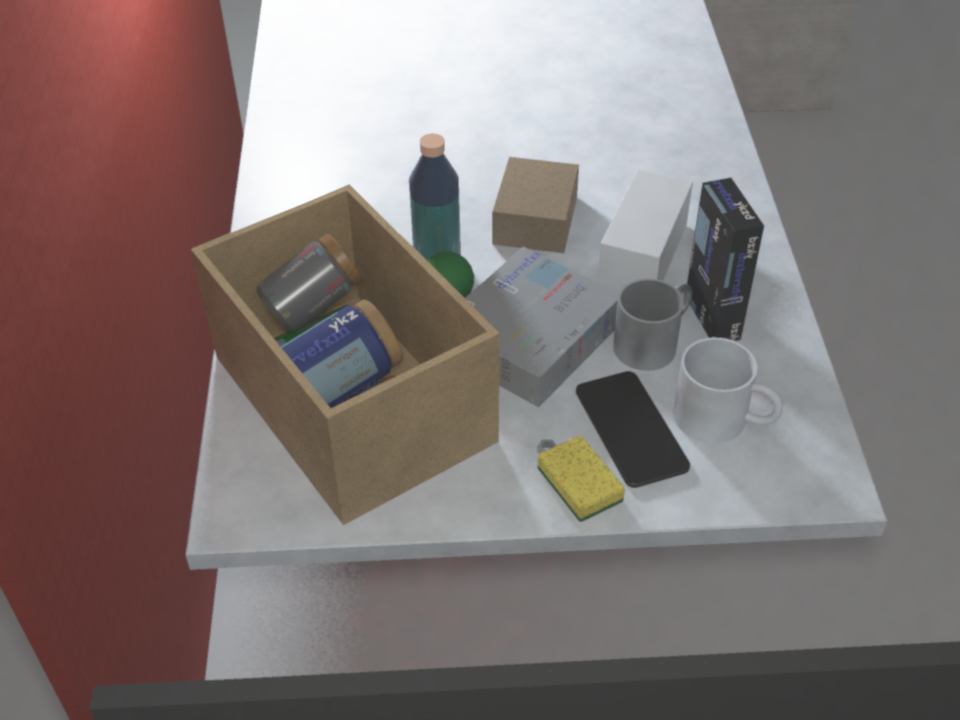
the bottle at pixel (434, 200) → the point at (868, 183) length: 2.01 meters
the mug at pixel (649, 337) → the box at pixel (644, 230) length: 0.17 meters
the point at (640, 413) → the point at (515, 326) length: 0.18 meters
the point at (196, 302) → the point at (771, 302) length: 1.15 meters
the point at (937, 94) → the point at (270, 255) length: 2.62 meters
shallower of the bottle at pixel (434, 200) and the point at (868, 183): the bottle at pixel (434, 200)
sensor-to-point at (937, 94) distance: 3.42 meters
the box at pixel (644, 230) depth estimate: 1.49 meters
